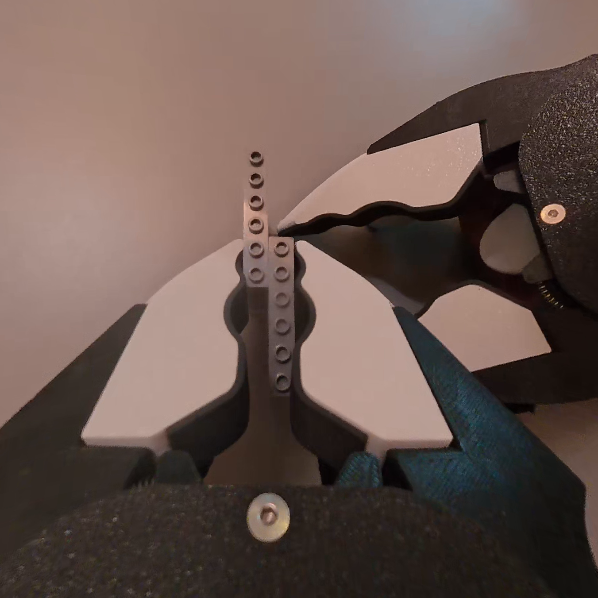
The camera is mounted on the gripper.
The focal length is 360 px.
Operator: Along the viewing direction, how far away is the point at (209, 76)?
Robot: 18.6 cm.
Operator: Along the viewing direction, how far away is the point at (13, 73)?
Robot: 16.0 cm.
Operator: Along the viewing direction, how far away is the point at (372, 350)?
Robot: 8.4 cm.
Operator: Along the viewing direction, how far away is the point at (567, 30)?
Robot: 26.2 cm.
